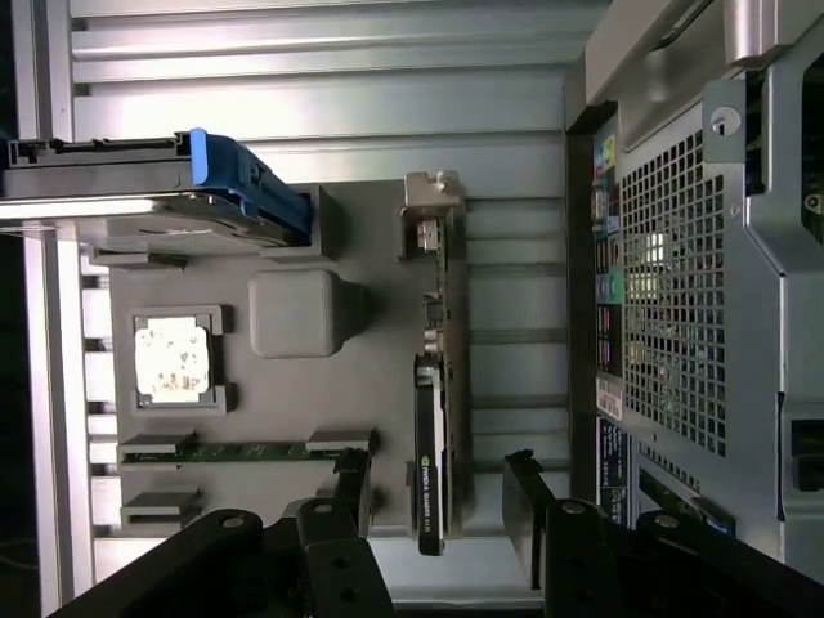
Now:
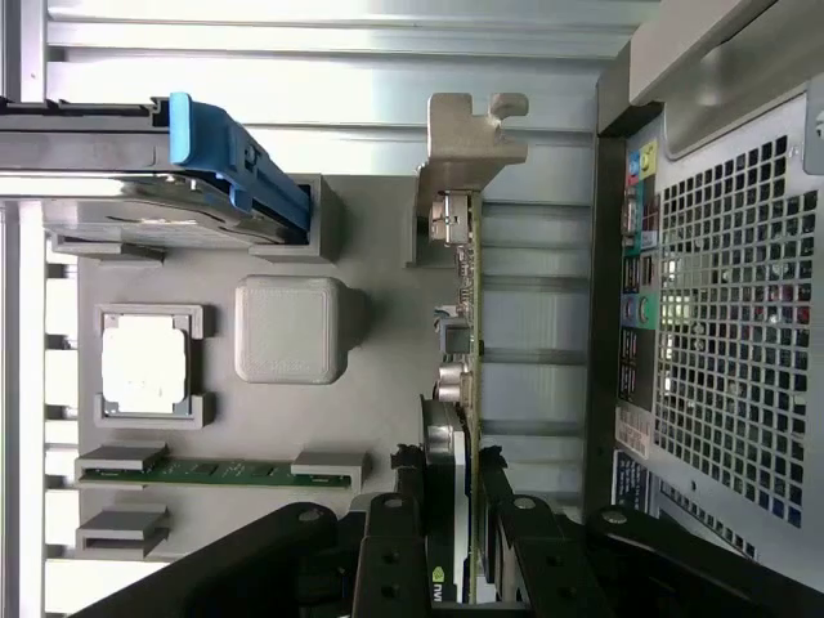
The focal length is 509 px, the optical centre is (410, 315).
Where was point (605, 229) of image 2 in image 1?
[576, 217]
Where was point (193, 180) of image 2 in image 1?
[210, 196]
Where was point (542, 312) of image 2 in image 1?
[527, 295]
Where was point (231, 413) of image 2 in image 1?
[250, 400]
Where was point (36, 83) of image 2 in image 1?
[65, 117]
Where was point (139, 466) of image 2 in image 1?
[173, 450]
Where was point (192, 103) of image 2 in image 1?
[207, 136]
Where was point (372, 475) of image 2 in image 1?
[379, 450]
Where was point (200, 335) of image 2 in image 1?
[220, 331]
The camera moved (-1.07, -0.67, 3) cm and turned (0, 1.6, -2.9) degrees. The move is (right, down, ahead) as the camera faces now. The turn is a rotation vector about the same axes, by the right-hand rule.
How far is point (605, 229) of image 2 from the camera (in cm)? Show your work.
Match in image 1: (576, 217)
Lens distortion: small
Corrected for the turn = (576, 217) rotated by (0, -1.6, 2.9) degrees = (565, 226)
Parallax in x = 565 - 605 = -40 px
Pixels from centre = 565 - 410 = 155 px
Depth = (focal length * move right - pixels from centre * move ahead) / parallax = (509 * (-1.07) - 155 * 3) / (-40) = (-544.63 - 465) / (-40) = -1009.63 / (-40) = 25.2 cm
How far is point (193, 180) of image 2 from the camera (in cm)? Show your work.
Match in image 1: (210, 196)
Lens distortion: small
Corrected for the turn = (210, 196) rotated by (0, -1.6, 2.9) degrees = (200, 184)
Parallax in x = 200 - 193 = 7 px, too small to triangulate
Estimated depth: about 13.0 cm
